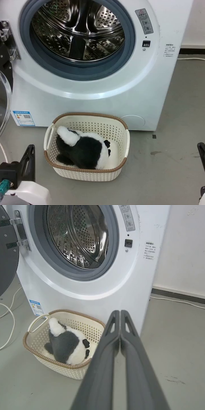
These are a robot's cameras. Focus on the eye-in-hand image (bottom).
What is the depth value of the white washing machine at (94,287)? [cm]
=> Approximately 55.3 centimeters.
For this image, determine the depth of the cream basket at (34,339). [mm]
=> 605 millimeters from the camera.
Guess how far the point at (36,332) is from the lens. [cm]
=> I'd say 61.0 centimeters.
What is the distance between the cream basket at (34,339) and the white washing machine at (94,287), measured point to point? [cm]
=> Roughly 32.8 centimeters.
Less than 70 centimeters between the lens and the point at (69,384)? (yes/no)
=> Yes.
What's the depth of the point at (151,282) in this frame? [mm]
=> 429 millimeters from the camera.
